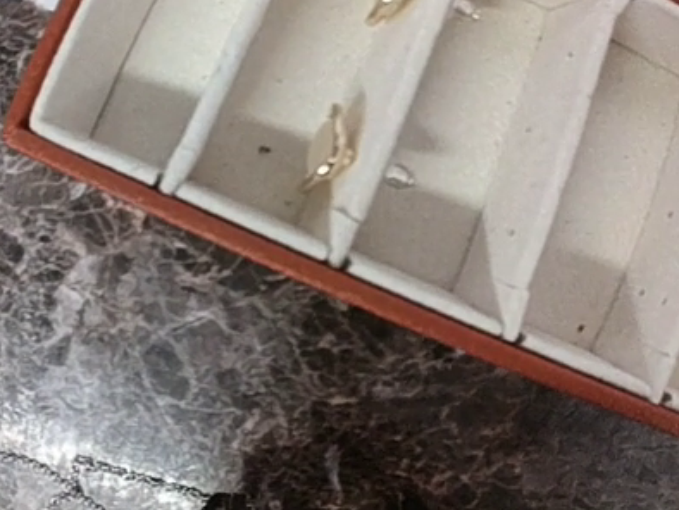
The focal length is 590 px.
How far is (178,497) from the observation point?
0.333 feet

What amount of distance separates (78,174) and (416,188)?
51mm

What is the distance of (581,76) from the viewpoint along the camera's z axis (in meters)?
0.073

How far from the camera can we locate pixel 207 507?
87mm

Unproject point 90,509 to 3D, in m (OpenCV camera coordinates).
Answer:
(-0.048, 0.051, 0.103)

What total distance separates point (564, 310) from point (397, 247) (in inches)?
1.18

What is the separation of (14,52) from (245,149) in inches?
2.12

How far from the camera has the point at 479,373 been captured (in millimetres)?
97

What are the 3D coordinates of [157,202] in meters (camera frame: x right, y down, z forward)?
(-0.024, -0.007, 0.075)

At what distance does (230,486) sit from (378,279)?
2.07 inches

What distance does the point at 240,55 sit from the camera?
0.076 meters

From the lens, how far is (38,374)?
0.335ft

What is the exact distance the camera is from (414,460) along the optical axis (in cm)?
9.9

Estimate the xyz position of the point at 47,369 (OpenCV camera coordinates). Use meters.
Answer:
(-0.055, 0.023, 0.102)

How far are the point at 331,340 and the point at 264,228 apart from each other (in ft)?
0.100

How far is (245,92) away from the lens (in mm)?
94

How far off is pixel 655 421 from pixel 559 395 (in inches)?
0.94

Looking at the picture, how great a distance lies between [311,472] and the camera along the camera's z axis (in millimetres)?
100
